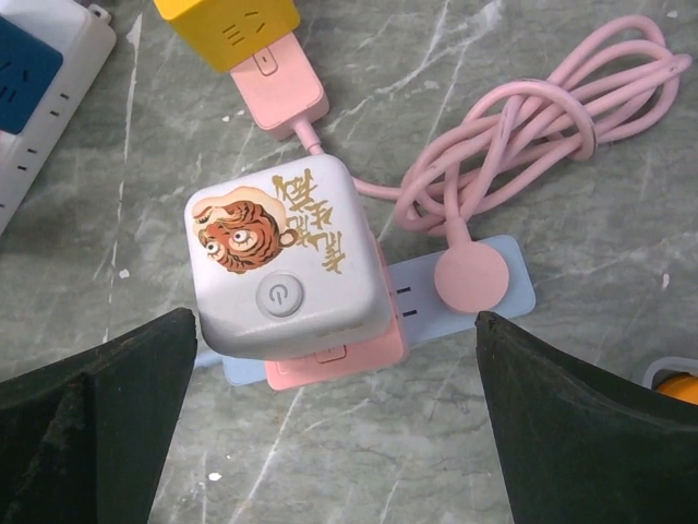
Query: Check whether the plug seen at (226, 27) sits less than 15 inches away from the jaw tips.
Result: Yep.
